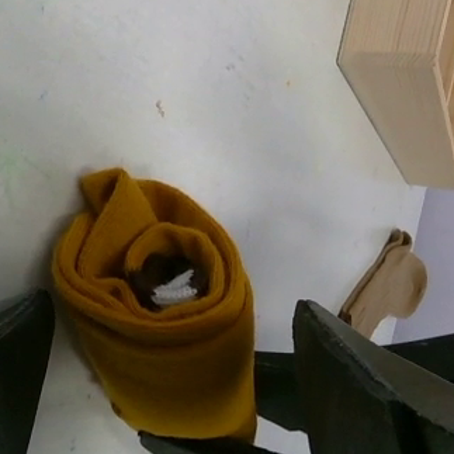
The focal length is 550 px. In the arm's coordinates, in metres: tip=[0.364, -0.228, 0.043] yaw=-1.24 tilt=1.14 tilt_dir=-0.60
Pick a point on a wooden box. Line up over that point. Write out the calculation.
Wooden box: at (413, 61)
Where the gripper would land: (170, 309)
Offset right in the picture ≈ 0.215 m
Offset up in the picture ≈ 0.069 m
Picture right, in the arm's axes = (cos(yaw), sin(yaw)) = (cos(-1.24), sin(-1.24)) = (0.325, -0.946)
Picture up, in the arm's axes = (-sin(yaw), cos(yaw)) = (0.946, 0.325)
Move = offset right * picture right + offset up * picture up = 0.215 * (0.325, -0.946) + 0.069 * (0.946, 0.325) = (0.135, -0.181) m
New position = tip + move = (0.364, -0.228) + (0.135, -0.181) = (0.499, -0.409) m
Length of the move = sqrt(0.135^2 + (-0.181)^2) = 0.226 m
Lined up already (within 0.02 m)? 0.226 >= 0.02, so no
